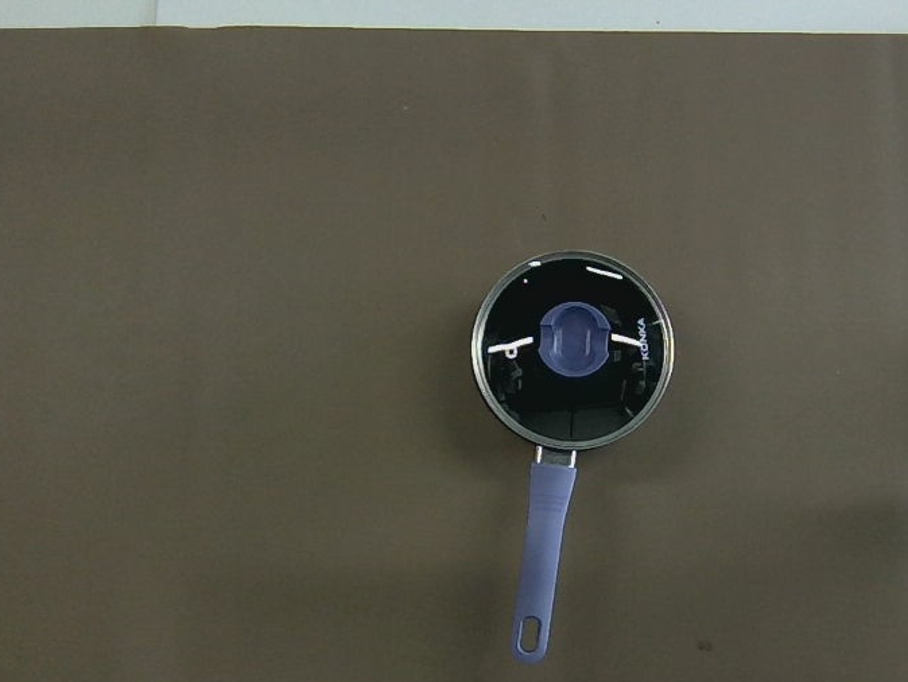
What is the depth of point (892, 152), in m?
0.922
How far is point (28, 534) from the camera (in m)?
0.852
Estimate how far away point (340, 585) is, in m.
0.853
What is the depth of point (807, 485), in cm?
86.8
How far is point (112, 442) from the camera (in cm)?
85.9
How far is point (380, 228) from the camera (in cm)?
89.9
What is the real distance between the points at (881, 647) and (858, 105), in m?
0.528
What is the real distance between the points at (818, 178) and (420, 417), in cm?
45.8
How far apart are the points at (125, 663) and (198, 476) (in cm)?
17.7
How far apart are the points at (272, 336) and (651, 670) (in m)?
0.476
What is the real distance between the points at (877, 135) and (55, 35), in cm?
83.3
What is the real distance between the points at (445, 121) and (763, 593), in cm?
55.1
